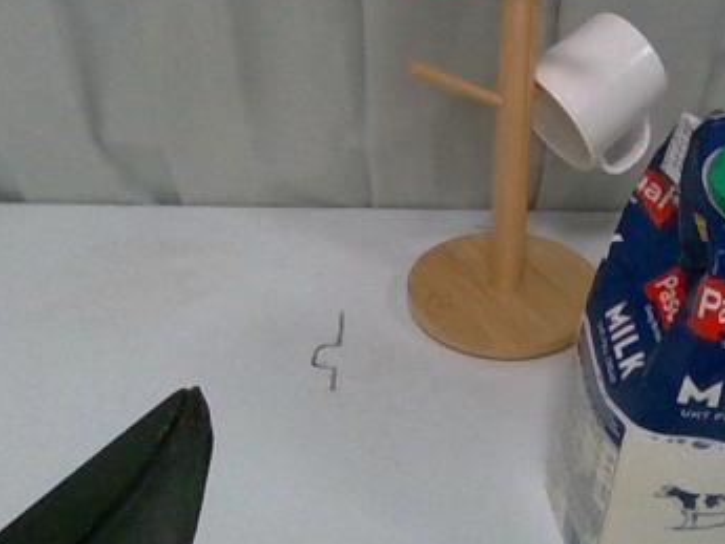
the milk left/right from fingers: 2.6 inches right
TCP to the milk along tool axis: 5.6 inches
